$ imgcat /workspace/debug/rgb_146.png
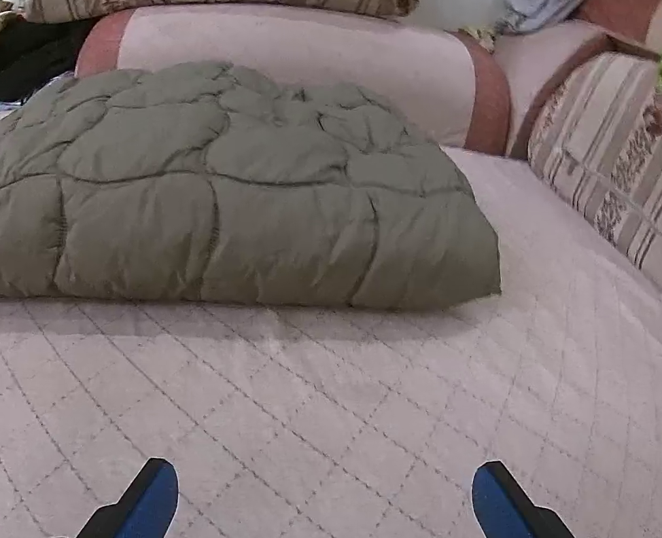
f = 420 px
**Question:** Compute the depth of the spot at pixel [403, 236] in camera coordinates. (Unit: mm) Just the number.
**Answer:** 262

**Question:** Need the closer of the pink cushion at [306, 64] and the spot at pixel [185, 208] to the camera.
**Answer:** spot at pixel [185, 208]

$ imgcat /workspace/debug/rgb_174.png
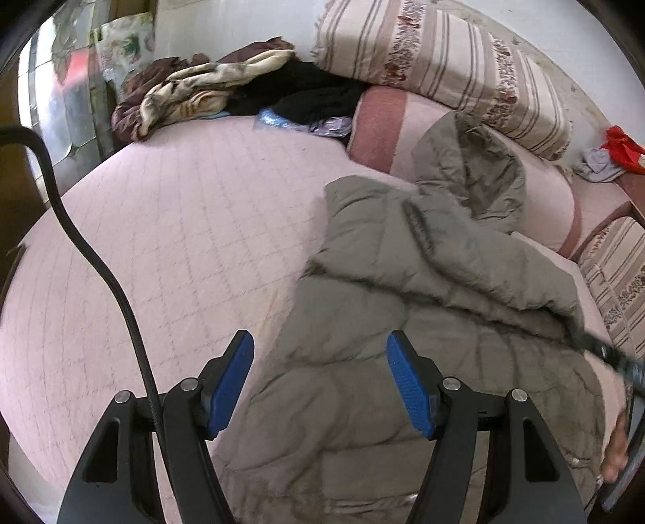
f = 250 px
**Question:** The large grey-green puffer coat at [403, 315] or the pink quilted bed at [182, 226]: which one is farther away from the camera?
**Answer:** pink quilted bed

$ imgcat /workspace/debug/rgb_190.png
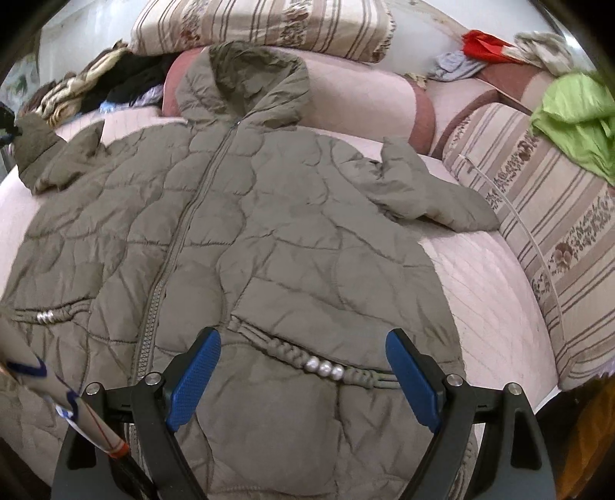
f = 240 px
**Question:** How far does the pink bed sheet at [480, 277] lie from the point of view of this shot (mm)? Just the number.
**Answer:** 303

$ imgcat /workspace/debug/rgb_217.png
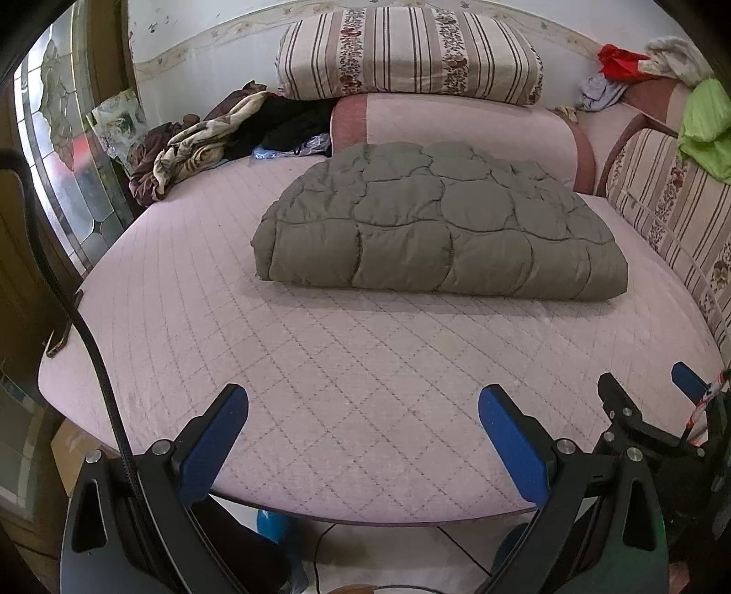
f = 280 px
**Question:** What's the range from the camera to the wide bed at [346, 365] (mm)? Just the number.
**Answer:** 269

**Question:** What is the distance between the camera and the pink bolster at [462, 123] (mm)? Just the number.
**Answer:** 587

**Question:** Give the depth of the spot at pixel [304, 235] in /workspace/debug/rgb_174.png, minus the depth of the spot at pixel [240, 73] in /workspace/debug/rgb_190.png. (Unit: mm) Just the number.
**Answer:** -87

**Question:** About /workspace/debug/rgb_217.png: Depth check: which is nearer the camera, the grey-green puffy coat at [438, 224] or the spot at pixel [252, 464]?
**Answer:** spot at pixel [252, 464]

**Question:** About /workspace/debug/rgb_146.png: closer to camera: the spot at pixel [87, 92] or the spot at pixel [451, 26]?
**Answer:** spot at pixel [87, 92]

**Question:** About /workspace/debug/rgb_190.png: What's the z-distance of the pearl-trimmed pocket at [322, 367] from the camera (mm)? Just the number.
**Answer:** 148

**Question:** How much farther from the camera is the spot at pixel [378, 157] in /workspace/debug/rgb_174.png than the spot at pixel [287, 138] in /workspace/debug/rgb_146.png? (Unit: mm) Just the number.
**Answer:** 231

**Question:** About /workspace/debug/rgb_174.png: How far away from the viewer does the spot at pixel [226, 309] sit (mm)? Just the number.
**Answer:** 216

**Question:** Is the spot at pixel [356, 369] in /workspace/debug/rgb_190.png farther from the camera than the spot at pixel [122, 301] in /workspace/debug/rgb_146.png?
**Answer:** no

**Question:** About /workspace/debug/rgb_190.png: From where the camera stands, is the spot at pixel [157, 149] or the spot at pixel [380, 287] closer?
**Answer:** spot at pixel [380, 287]

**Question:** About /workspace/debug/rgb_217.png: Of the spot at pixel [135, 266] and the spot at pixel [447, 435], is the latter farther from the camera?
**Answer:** no

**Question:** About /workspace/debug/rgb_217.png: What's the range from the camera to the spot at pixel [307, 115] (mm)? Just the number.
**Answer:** 699

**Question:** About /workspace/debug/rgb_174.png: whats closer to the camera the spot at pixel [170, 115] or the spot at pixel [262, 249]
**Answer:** spot at pixel [262, 249]

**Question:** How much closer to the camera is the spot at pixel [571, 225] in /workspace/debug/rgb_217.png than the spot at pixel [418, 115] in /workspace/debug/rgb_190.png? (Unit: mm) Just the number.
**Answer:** 238

